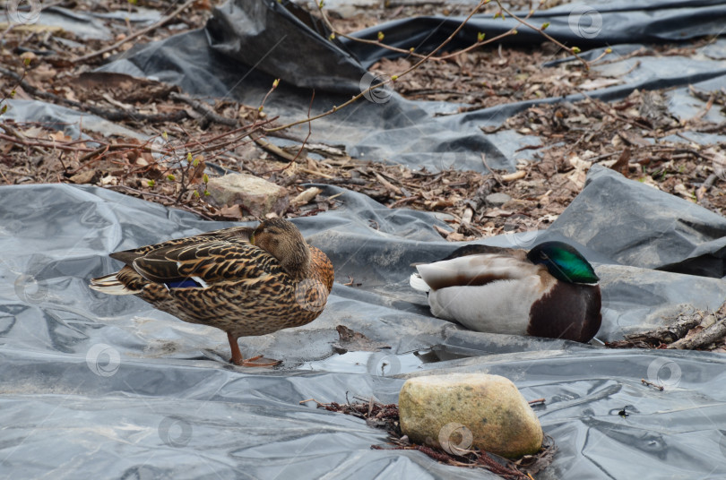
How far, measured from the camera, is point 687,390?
5.89 m

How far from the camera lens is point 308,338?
8016 mm

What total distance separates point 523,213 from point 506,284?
315 cm

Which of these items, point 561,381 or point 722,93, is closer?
point 561,381

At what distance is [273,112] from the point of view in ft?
49.8

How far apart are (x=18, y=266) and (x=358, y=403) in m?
2.86

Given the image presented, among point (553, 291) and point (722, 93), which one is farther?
point (722, 93)

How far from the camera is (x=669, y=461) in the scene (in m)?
4.68

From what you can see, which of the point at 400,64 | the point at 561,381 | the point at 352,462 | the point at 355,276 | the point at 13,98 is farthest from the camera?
the point at 400,64

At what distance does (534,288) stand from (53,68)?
392 inches

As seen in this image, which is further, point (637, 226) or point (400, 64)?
point (400, 64)

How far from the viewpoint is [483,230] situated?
35.9ft

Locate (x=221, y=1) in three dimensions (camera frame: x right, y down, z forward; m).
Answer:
(-2.32, -3.92, 24.03)

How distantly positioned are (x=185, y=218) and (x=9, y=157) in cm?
263

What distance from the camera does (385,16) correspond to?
22.9 m

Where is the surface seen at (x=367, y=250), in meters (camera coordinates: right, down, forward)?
(0.03, 0.07, 9.62)

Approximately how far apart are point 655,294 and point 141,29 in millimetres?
14287

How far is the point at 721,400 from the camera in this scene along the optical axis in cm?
570

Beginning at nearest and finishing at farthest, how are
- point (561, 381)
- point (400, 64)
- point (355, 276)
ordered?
point (561, 381), point (355, 276), point (400, 64)

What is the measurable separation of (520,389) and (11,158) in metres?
6.82

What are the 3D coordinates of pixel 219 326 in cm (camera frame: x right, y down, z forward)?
(-70, 42, 714)

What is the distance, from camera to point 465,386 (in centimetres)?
516

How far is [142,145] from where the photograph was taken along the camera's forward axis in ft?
31.9
